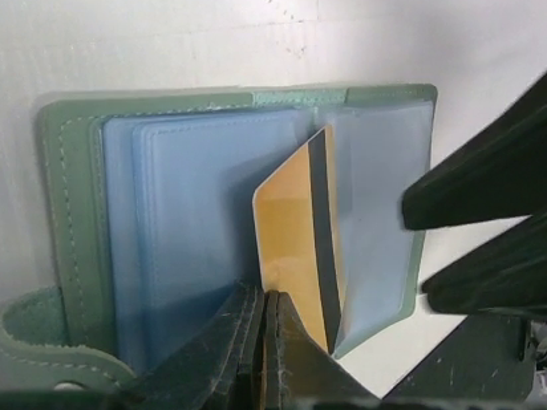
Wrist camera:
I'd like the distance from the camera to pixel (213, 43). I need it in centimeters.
approx. 13.8 centimeters
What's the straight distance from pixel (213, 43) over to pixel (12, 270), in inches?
approx. 2.9 inches
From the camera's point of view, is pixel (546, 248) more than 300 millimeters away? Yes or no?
no
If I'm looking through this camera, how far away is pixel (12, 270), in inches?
approx. 4.3 inches
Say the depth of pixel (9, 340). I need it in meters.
approx. 0.107 meters
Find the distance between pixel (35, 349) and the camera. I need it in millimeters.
approx. 105 millimeters
